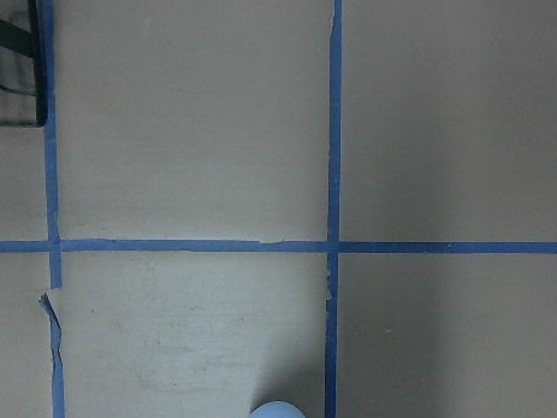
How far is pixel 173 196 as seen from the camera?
19.33 inches

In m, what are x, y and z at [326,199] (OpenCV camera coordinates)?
(0.042, -0.008, 0.484)

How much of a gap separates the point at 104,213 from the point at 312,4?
9.91 inches

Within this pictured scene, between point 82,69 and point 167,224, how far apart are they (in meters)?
0.148

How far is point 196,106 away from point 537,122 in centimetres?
29.2

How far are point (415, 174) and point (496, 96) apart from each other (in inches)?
3.72

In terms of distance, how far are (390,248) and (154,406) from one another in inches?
9.95

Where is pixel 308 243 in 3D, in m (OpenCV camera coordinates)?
(0.026, 0.031, 0.486)

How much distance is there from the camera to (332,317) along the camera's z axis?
48.7cm

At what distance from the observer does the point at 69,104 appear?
1.617 feet

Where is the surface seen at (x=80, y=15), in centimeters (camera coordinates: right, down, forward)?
(-16.5, -16.2, 49.0)

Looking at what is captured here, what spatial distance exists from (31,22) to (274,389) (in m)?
0.373

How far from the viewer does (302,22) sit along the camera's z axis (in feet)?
1.577

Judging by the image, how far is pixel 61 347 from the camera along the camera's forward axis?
1.641ft

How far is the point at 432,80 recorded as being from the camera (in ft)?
1.562

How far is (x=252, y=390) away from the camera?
493 mm

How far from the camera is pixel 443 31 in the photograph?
475 millimetres

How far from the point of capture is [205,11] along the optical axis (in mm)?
485
